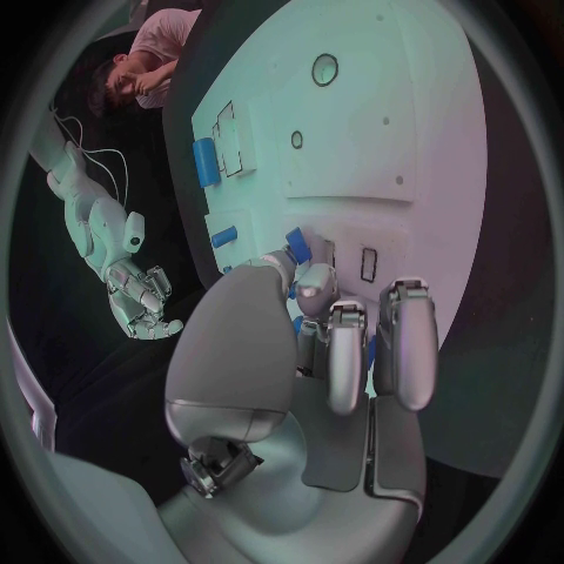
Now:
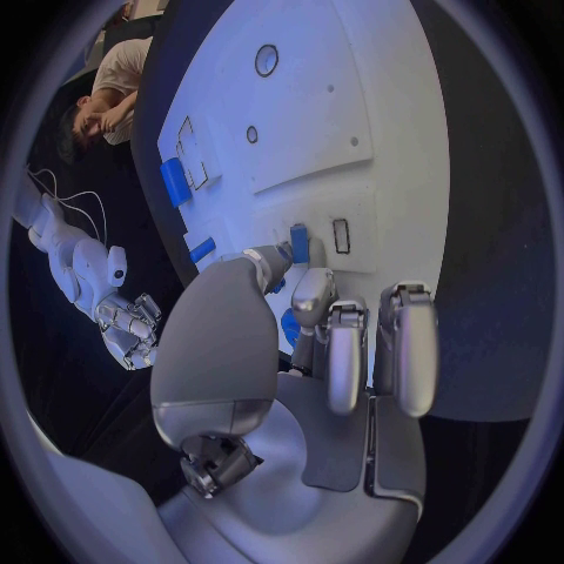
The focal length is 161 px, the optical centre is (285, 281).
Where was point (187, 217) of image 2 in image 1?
[211, 200]
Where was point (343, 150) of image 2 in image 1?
[387, 185]
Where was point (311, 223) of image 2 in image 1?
[341, 244]
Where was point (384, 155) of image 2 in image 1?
[424, 201]
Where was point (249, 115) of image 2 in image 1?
[297, 119]
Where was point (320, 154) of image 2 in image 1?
[363, 181]
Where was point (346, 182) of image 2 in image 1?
[382, 215]
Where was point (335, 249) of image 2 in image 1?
[360, 275]
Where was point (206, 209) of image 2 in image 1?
[233, 198]
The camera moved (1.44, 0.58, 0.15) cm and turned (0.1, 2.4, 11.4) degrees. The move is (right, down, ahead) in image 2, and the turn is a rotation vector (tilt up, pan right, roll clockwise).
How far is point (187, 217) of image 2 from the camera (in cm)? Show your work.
Match in image 1: (211, 200)
Lens distortion: too large to triangulate
Depth: about 26.5 cm
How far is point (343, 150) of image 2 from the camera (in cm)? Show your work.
Match in image 1: (387, 185)
Lens distortion: too large to triangulate
Depth: about 8.8 cm
